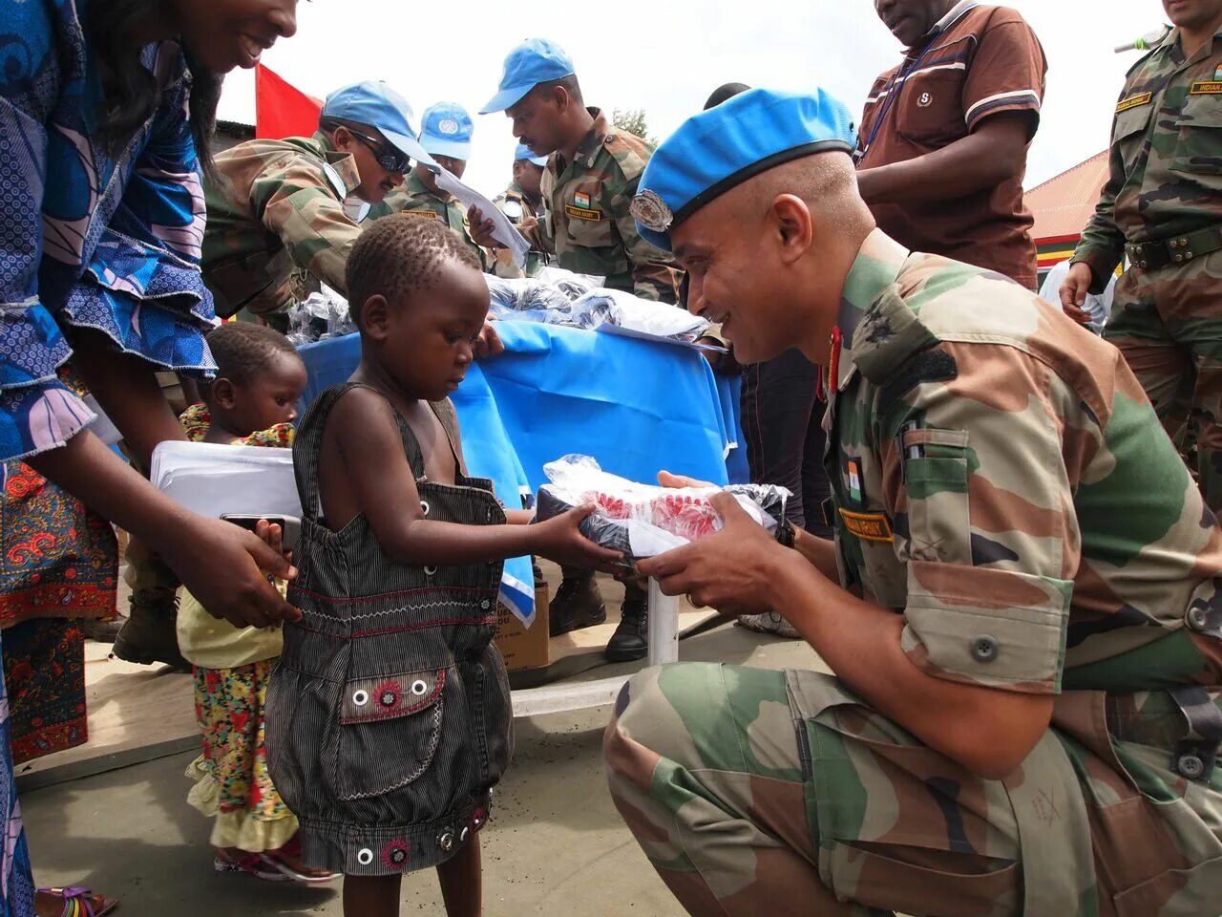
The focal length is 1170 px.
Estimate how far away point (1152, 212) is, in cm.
223.2
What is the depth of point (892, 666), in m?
1.09
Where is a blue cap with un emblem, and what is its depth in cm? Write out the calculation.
Position in the image: (733, 153)
Opposite edges: (633, 204), (836, 99)
Span in pixels = sqrt((836 - 633)^2 + (204 - 99)^2) = 229 px
Real span ≈ 24.8 cm
Distance = focal length * real span / span in pixels = 1170 * 24.8 / 229 = 126.7 cm
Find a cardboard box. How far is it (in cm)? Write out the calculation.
Position in the image: (523, 637)
Opposite edges: (517, 671), (544, 584)
Span in pixels = sqrt((544 - 517)^2 + (671 - 584)^2) = 91 px
Real span ≈ 18.2 cm
Distance = focal length * real span / span in pixels = 1170 * 18.2 / 91 = 234.0 cm
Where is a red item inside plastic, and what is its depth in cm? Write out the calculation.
Position in the image: (662, 512)
Opposite edges: (581, 499), (719, 521)
Span in pixels = sqrt((719 - 581)^2 + (521 - 499)^2) = 140 px
Real span ≈ 15.7 cm
Distance = focal length * real span / span in pixels = 1170 * 15.7 / 140 = 131.2 cm
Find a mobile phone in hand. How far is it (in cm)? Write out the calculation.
Position in the image: (282, 521)
Opposite edges: (221, 515), (300, 532)
Span in pixels = sqrt((300 - 221)^2 + (532 - 515)^2) = 81 px
Real span ≈ 9.6 cm
Distance = focal length * real span / span in pixels = 1170 * 9.6 / 81 = 138.7 cm
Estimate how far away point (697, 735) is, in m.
1.20
